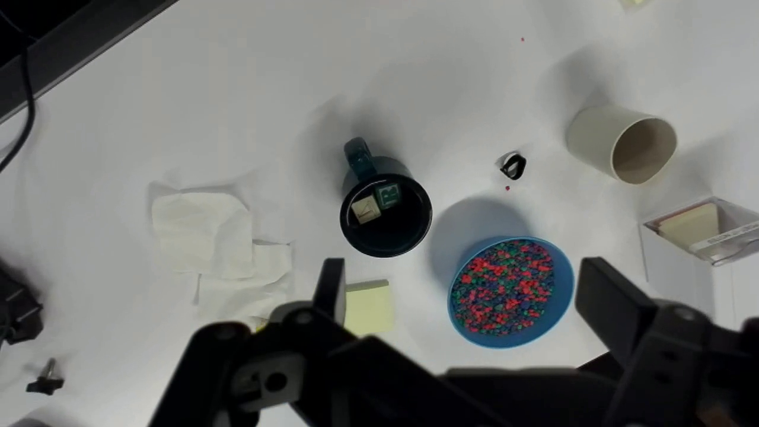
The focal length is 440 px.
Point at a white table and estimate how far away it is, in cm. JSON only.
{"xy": [237, 119], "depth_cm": 51.8}
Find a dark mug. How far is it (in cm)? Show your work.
Location: (385, 228)
Edge pixels: (343, 195), (430, 201)
Size in pixels = sqrt((430 - 343)^2 + (201 - 195)^2) = 87 px
Real size: about 9.6 cm
Distance from the camera = focal length * real size / size in pixels = 440 * 9.6 / 87 = 48.6 cm
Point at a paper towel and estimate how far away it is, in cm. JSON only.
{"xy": [205, 238], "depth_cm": 57.2}
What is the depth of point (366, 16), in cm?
48.9
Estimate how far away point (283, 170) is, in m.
0.548
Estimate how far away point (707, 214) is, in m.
0.617
